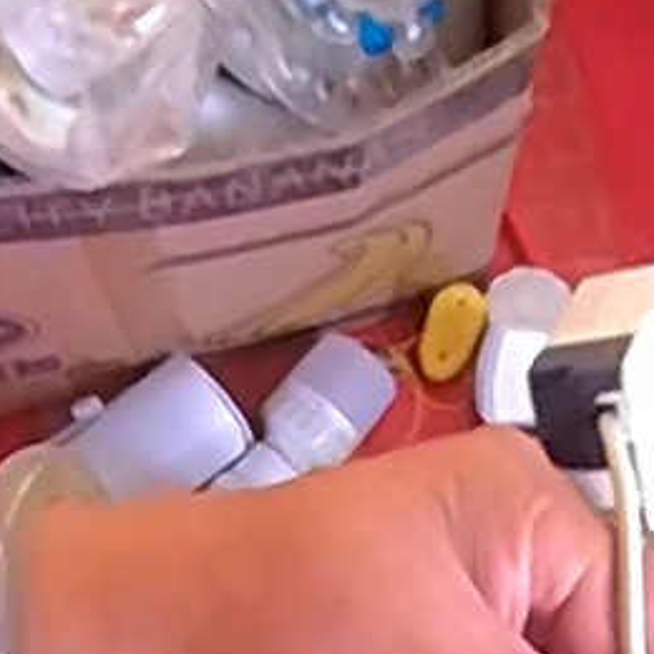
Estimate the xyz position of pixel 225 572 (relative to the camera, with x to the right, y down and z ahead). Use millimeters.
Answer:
(-17, 41, 239)

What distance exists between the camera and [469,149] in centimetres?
76.0

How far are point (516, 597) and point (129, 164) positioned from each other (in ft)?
1.40

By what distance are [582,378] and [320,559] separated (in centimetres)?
7.1

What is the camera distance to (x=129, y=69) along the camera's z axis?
639mm

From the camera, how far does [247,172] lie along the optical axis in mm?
671

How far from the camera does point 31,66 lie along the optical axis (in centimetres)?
58.4

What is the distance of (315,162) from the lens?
26.84 inches

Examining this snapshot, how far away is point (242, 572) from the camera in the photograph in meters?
0.24

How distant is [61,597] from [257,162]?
1.411ft

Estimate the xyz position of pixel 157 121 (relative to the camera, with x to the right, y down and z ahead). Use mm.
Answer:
(-73, -88, 629)

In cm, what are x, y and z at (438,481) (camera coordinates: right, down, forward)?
(1.9, 2.6, 24.6)

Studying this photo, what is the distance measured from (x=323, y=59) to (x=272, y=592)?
479 millimetres

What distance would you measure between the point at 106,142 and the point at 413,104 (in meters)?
0.15

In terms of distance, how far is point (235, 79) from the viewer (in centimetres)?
67.6

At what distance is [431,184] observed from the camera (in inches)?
30.31

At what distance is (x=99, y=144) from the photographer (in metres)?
0.63
